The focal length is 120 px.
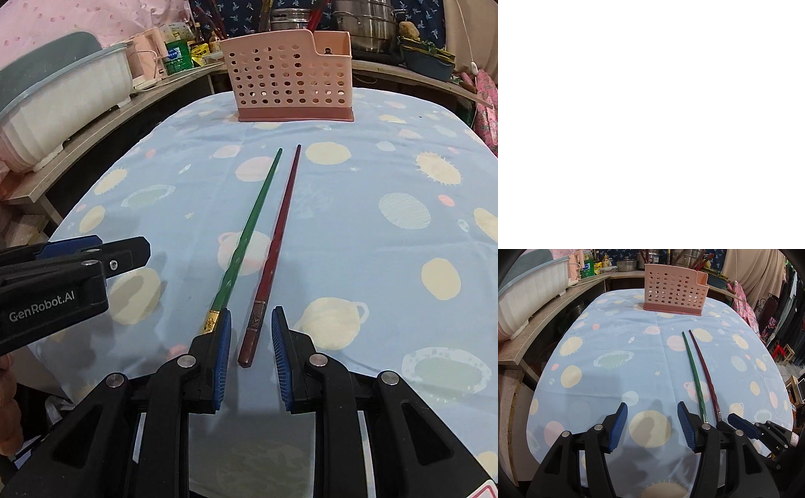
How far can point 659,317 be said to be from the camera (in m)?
0.29

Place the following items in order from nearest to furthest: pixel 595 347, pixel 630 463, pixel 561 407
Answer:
pixel 630 463, pixel 561 407, pixel 595 347

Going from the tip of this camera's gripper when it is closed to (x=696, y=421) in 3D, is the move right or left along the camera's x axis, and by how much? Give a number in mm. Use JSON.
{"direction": "right", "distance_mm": 36}

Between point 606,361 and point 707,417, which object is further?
point 606,361

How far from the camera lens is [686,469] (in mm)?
109

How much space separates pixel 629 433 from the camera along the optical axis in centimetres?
13.7

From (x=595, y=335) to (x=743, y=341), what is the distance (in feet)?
1.36

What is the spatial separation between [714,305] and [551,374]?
0.62 meters

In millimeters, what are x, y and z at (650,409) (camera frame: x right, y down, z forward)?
(-2, 50, 158)

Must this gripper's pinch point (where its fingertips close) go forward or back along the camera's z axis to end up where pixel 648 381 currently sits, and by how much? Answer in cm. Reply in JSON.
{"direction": "forward", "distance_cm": 5.1}

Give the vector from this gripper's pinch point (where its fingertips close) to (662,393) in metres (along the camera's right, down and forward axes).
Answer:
(0.017, -0.005, 0.041)

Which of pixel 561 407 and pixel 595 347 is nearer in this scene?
pixel 561 407

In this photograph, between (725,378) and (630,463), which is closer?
(630,463)

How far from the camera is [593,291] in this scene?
572 millimetres

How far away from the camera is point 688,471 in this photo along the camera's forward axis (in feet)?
0.35

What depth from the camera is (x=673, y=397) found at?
6.63 inches

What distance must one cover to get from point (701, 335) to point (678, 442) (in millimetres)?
236

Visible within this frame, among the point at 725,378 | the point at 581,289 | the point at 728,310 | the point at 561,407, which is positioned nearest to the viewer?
the point at 561,407

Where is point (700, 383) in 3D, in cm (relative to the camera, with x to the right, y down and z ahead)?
(8.1, 1.7, 18.4)

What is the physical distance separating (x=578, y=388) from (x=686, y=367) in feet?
0.62

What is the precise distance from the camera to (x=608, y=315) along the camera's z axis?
0.962 ft

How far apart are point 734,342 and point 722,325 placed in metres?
0.08

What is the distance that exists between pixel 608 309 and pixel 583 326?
0.349 ft

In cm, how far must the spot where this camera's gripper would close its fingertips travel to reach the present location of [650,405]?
3.2

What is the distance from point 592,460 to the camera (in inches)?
1.70

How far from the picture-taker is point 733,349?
243 millimetres

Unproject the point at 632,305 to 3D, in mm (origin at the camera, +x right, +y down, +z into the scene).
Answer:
(-62, -219, 334)
